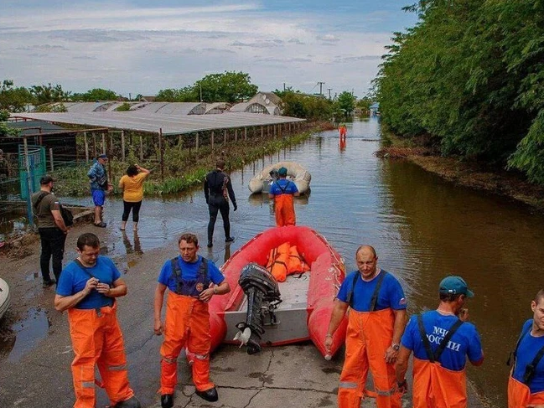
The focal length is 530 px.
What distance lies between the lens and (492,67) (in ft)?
54.3

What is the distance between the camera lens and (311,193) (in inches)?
751

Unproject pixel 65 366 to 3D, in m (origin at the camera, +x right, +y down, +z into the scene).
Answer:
(-2.22, 1.76, 5.76)

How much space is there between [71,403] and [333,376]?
8.37 feet

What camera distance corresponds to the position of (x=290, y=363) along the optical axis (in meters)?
5.74

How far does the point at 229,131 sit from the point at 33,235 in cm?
2687

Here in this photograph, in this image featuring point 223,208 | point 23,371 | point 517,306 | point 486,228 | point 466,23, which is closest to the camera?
point 23,371

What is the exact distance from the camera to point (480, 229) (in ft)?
43.1

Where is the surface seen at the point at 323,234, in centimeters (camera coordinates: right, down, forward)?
(124, 73, 1263)

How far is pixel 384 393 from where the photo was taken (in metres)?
4.13

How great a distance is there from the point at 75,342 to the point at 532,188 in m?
17.5

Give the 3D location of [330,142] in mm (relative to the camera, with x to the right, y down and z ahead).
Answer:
(5278, -5528, 47158)

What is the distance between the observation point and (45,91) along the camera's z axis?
220 feet

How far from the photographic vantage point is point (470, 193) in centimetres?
1861

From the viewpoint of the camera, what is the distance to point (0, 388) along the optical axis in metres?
5.33

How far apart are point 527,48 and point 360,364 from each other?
34.7ft

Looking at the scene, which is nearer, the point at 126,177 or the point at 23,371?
the point at 23,371

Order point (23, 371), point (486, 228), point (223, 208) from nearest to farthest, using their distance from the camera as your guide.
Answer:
point (23, 371)
point (223, 208)
point (486, 228)

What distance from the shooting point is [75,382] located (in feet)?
14.9

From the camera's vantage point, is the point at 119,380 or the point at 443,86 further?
the point at 443,86

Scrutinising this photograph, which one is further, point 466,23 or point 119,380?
point 466,23

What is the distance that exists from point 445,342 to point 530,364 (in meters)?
0.52

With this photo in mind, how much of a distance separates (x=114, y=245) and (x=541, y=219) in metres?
11.0
